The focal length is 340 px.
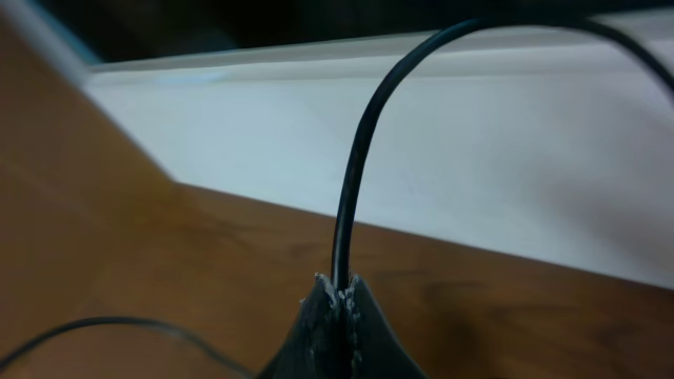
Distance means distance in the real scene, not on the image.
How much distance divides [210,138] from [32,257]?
505mm

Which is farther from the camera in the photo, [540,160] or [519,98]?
[540,160]

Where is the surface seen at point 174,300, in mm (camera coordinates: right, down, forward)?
(-359, 255, 767)

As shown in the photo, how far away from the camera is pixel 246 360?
0.62 m

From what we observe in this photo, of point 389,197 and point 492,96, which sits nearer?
point 492,96

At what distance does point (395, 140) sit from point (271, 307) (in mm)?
414

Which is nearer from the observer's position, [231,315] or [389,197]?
[389,197]

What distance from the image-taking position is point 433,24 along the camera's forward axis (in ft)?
1.27

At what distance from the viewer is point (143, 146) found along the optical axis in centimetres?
93.4

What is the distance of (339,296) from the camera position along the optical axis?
8.3 centimetres

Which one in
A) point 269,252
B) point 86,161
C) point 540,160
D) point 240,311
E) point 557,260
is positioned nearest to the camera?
point 540,160

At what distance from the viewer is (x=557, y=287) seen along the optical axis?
0.52 m

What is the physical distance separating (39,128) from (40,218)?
0.20 metres

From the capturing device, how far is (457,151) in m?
0.45

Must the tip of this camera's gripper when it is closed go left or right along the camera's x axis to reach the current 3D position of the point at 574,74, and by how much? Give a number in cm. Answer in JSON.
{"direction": "right", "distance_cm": 22.2}

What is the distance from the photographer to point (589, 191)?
0.41m

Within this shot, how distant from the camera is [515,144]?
1.310ft

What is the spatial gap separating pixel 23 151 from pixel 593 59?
1002 millimetres

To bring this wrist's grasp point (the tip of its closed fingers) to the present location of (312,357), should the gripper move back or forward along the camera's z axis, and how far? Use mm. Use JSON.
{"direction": "back", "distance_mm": 37}

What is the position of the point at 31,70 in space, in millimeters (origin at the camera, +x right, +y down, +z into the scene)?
(-647, -252, 724)

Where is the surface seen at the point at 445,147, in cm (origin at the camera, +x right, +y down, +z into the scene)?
(14.9, -5.3, 45.2)

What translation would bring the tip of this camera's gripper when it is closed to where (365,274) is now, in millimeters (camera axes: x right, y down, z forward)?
(61, 129, 553)

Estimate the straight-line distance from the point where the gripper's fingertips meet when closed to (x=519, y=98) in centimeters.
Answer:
34.6

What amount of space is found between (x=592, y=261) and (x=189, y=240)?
844mm

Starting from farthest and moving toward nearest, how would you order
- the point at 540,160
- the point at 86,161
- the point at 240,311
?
the point at 86,161, the point at 240,311, the point at 540,160

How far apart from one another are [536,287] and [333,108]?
16.51 inches

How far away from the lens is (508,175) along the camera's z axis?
44.1 cm
